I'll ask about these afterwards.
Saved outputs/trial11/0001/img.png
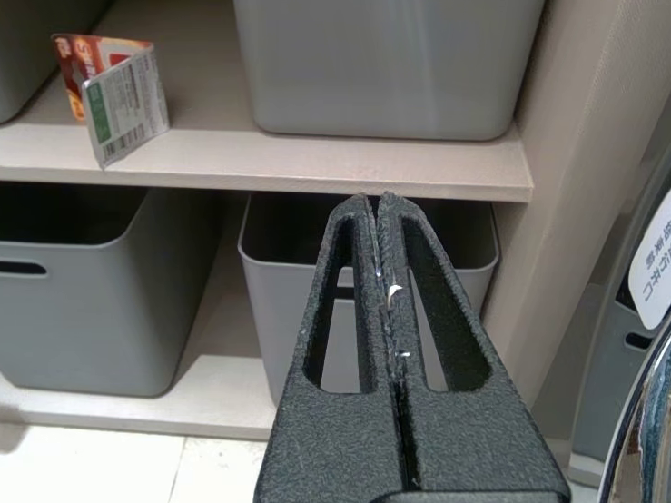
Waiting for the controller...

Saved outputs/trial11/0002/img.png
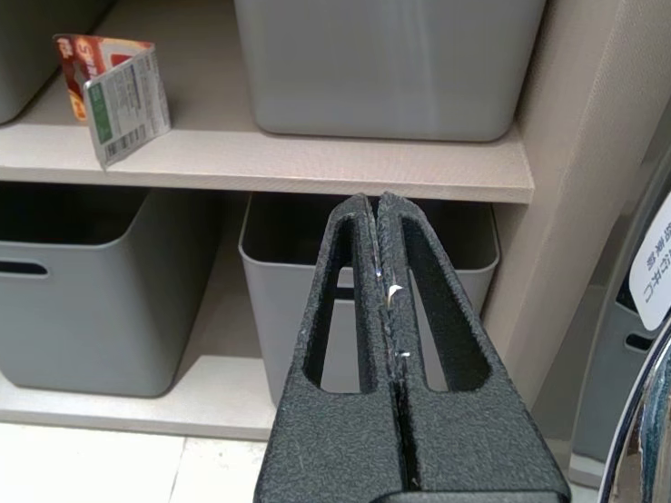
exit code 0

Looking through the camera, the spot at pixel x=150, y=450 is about 78.4cm away.
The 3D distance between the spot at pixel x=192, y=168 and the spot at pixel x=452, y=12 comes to 24.5cm.
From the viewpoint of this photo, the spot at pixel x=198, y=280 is 85.5cm away.
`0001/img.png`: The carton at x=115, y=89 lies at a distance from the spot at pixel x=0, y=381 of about 54.0cm.
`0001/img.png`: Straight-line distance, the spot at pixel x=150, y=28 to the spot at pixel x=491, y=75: 42.7cm.
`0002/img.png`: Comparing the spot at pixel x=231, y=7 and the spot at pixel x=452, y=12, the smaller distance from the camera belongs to the spot at pixel x=452, y=12.
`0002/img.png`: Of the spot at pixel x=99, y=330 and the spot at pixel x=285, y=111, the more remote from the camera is the spot at pixel x=99, y=330.
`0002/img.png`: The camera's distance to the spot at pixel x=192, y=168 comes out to 50.1cm.
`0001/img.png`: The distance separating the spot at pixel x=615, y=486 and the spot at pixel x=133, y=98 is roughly 43.8cm.
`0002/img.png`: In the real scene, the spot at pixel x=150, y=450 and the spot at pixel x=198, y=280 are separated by 24.0cm, point to point.
